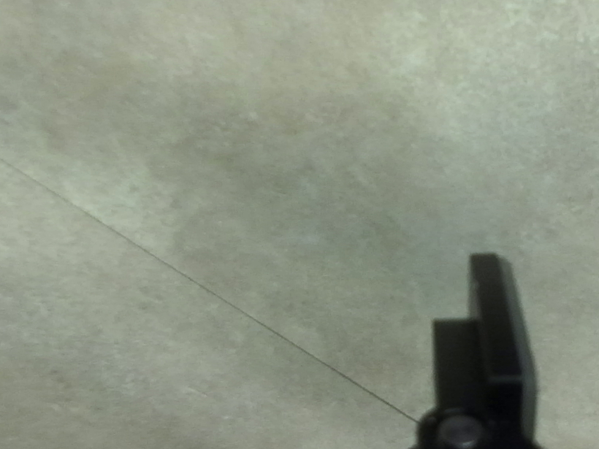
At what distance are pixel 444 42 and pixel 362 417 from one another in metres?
0.15

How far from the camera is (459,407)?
10.8cm

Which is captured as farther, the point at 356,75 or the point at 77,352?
the point at 77,352

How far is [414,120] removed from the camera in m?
0.24

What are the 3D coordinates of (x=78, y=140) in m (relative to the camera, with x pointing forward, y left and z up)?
(0.255, 0.065, 0.025)

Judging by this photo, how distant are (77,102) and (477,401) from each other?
0.18 metres

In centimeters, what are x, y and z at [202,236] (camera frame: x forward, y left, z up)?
(26.8, 3.1, -0.4)

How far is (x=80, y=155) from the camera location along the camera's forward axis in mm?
258

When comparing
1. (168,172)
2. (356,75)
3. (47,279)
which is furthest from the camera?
(47,279)

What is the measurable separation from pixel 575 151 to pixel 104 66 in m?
0.14

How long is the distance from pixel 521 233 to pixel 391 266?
0.04 m

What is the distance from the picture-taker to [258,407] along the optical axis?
0.31 m

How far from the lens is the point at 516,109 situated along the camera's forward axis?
0.23 meters

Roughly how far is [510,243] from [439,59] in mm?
67

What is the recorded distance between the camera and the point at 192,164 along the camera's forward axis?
254 mm

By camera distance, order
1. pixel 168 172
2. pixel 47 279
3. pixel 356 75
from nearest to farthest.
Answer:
pixel 356 75
pixel 168 172
pixel 47 279

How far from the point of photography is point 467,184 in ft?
0.80

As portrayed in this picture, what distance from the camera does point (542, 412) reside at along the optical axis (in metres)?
0.29

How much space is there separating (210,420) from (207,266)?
7.4 cm

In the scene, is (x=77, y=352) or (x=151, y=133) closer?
(x=151, y=133)

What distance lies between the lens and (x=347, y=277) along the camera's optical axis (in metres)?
0.27

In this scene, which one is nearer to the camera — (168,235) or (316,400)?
(168,235)

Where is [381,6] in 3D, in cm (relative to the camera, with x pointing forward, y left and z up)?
(22.0, -2.3, 6.0)
